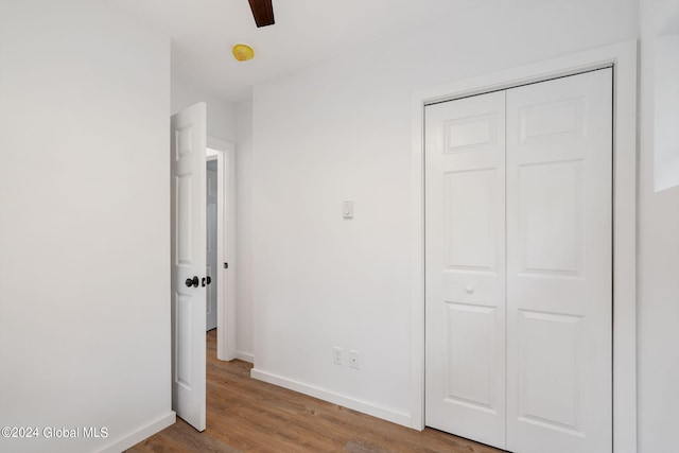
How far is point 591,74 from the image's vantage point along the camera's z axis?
1580mm

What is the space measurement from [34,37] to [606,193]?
2793mm

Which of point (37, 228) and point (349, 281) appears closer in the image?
point (37, 228)

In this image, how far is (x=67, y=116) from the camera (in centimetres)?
162

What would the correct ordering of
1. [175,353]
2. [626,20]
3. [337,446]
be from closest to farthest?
[626,20] < [337,446] < [175,353]

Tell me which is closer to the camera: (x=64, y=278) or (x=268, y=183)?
(x=64, y=278)

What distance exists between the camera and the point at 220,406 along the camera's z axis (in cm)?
225

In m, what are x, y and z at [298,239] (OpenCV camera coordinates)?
(-0.32, 0.10, 2.50)

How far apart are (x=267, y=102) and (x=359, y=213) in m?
1.27

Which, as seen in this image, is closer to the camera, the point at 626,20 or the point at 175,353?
the point at 626,20

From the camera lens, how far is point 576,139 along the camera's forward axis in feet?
5.26

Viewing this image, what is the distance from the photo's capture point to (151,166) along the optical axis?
198 cm

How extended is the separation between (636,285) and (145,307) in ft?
8.36

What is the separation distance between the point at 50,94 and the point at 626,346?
9.66ft

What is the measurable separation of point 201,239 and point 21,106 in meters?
1.00

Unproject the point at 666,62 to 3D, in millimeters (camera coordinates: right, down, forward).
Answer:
(1318, -662, 1302)

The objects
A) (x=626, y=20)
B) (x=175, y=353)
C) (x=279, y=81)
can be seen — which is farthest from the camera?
(x=279, y=81)

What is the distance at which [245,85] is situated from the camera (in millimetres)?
2771

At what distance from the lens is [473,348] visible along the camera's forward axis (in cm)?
186

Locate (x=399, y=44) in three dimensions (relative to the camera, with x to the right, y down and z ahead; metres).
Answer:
(0.38, -1.16, 2.06)

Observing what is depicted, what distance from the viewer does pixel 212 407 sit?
2.24m

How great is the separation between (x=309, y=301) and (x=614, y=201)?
1908mm

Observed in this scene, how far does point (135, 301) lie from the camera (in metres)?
1.89
